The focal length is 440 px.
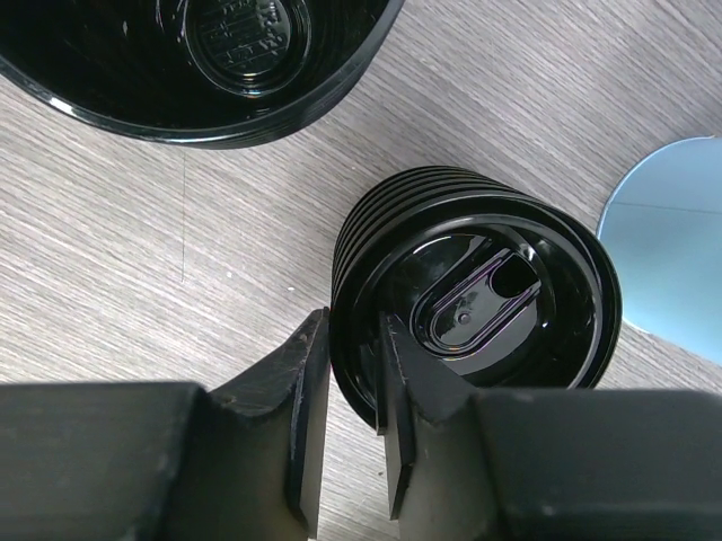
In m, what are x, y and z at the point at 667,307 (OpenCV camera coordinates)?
(0.134, 0.016, 0.193)

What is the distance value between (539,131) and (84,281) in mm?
225

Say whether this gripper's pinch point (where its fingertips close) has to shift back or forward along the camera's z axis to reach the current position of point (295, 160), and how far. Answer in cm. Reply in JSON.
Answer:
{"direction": "forward", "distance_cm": 5.2}

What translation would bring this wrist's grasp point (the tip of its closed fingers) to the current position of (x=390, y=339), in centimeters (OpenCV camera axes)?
(1.0, 0.0, -3.5)

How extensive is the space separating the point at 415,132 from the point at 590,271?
10.3 centimetres

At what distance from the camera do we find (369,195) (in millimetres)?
198

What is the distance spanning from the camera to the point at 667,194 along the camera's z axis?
194 millimetres

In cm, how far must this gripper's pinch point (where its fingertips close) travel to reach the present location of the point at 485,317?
4.9

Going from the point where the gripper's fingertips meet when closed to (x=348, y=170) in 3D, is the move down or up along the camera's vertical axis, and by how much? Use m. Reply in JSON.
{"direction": "up", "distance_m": 0.064}

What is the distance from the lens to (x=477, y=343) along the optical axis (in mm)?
163

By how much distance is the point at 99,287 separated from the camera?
0.20 meters

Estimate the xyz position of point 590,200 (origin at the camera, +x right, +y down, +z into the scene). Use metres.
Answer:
(0.115, -0.035, 0.223)

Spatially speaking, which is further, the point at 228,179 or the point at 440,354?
the point at 228,179

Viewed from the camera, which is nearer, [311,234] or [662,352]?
[311,234]

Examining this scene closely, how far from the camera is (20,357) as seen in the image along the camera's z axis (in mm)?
205

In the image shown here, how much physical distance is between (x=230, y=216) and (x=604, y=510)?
194 mm

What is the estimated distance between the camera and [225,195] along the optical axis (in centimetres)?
20.0

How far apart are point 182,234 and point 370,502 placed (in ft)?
0.58

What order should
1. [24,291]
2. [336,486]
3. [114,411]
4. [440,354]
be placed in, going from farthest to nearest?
1. [336,486]
2. [24,291]
3. [440,354]
4. [114,411]

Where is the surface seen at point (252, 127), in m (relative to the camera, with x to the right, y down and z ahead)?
(-0.021, -0.027, 0.084)

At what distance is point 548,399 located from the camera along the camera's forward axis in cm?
3.4

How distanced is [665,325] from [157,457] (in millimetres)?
231

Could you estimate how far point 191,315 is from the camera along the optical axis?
21.1 centimetres

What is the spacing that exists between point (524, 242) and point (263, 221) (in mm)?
116

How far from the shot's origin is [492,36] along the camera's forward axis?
0.20m

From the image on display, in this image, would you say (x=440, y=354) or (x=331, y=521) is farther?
(x=331, y=521)

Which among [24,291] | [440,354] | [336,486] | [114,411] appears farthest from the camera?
[336,486]
